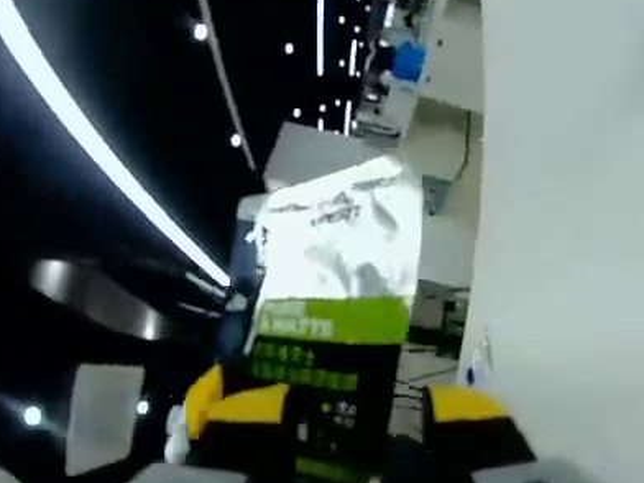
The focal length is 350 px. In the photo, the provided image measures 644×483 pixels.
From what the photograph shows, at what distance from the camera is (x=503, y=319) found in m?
0.306

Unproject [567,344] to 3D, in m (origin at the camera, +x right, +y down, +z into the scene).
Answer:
(0.168, 0.073, 0.186)

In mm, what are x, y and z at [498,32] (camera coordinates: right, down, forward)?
(327, -405, 506)

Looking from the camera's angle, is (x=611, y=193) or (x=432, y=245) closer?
(x=611, y=193)

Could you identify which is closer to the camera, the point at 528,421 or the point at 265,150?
the point at 528,421

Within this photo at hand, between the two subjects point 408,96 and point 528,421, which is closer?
point 528,421

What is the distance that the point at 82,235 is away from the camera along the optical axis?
2.178 m

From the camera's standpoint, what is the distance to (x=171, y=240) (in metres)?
3.095

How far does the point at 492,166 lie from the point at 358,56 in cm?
557.8

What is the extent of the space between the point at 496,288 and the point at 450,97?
2.662 metres

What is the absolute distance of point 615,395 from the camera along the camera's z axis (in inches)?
4.81

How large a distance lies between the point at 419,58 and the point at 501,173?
8.645ft

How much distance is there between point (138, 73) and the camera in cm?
223.2

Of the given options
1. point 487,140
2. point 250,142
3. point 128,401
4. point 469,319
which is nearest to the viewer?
point 469,319

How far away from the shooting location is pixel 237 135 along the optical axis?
3.838m

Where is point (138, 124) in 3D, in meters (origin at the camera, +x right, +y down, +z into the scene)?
(-1.549, -0.958, 2.464)

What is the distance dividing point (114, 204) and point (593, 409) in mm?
3021

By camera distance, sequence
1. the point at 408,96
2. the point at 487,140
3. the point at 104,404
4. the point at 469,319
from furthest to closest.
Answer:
the point at 408,96, the point at 104,404, the point at 487,140, the point at 469,319

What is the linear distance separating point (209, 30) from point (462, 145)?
2779 millimetres

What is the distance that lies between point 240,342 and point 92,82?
2.571 meters

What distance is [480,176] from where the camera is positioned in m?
2.762

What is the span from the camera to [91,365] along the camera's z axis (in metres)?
1.918

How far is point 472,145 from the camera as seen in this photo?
319.6 centimetres
